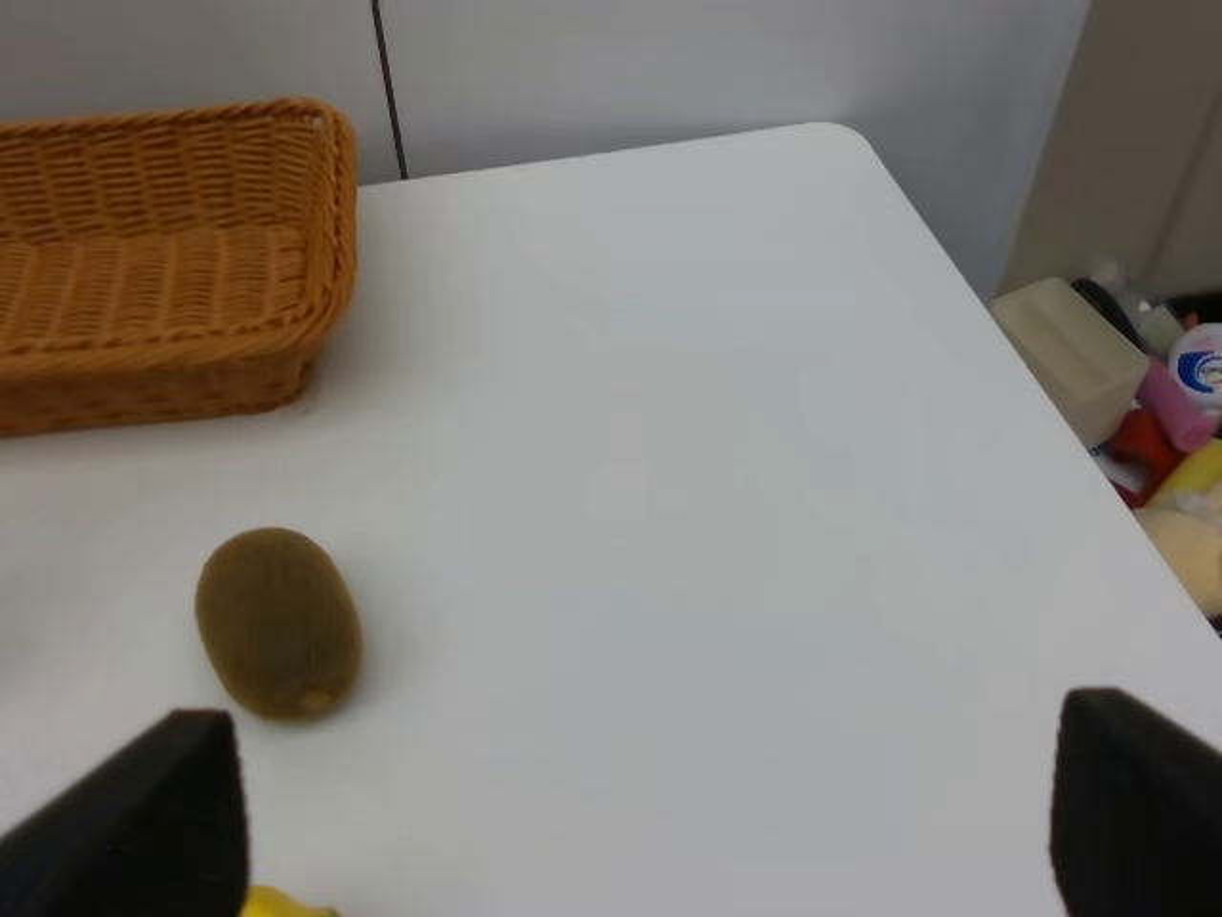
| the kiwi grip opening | 2.0 inches |
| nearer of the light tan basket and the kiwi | the kiwi |
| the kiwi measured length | 2.8 inches |
